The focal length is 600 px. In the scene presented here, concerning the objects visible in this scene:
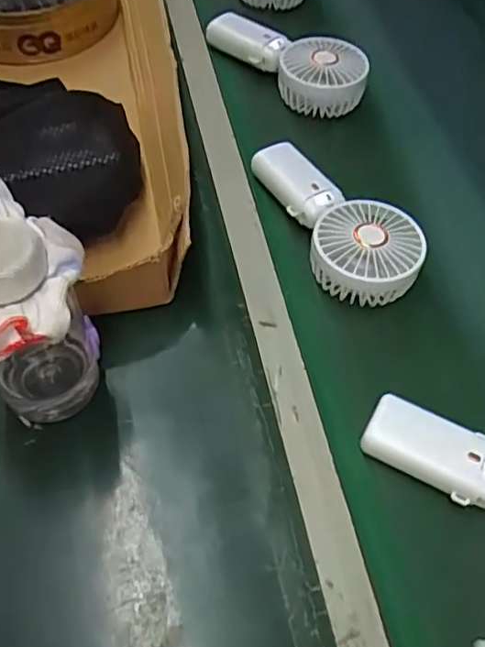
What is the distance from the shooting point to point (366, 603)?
0.353 m

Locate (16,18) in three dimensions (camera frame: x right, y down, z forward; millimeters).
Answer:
(-205, -277, 552)

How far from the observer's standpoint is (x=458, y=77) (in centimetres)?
62.6

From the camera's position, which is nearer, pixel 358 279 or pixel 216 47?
pixel 358 279

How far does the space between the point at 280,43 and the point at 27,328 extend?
0.465m

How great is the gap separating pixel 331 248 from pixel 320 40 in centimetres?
27.2

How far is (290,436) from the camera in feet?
1.334

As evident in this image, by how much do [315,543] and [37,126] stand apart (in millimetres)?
360

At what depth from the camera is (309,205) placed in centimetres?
50.3

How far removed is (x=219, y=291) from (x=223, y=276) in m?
0.013

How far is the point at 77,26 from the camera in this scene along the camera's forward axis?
1.946 feet

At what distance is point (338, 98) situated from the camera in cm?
59.2

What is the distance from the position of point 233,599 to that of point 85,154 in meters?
0.329

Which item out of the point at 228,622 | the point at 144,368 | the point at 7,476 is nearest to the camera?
the point at 228,622

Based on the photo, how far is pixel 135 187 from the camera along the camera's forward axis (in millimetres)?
484

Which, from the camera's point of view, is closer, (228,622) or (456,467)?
(228,622)

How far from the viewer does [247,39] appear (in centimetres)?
62.5

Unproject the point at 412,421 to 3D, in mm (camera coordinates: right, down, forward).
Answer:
(114, 66, 400)

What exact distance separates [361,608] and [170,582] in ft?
0.378

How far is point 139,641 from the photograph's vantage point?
0.331m

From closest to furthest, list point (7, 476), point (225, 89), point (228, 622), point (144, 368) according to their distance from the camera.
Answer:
point (228, 622) → point (7, 476) → point (144, 368) → point (225, 89)

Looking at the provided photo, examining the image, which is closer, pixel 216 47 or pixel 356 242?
pixel 356 242

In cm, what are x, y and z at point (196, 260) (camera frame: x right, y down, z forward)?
(-3.6, -5.0, 47.9)
